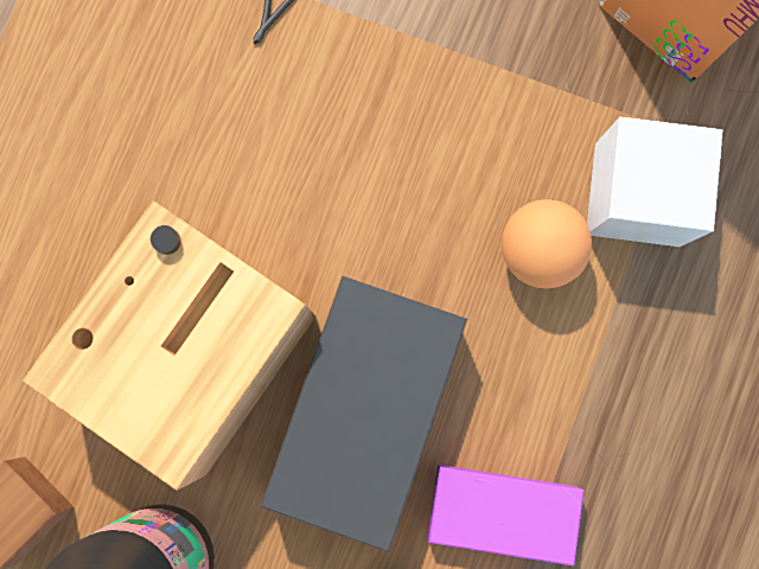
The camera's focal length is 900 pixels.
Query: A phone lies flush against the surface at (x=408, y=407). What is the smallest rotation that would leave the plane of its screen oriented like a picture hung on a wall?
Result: approx. 90 deg
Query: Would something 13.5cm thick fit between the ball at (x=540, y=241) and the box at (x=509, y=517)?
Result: no
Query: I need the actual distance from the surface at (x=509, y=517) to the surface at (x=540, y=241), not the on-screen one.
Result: approx. 13.1cm
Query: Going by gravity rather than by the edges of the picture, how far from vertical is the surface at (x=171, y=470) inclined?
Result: approx. 90 deg
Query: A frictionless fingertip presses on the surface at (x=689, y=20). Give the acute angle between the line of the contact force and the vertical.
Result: approx. 90 deg
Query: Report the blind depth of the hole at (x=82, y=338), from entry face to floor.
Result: approx. 1.2cm
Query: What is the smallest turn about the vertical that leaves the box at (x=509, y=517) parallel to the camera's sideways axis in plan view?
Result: approx. 9 deg
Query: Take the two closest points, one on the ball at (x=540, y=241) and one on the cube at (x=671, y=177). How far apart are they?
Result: approx. 0.4cm
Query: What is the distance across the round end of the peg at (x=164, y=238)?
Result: approx. 1.2cm
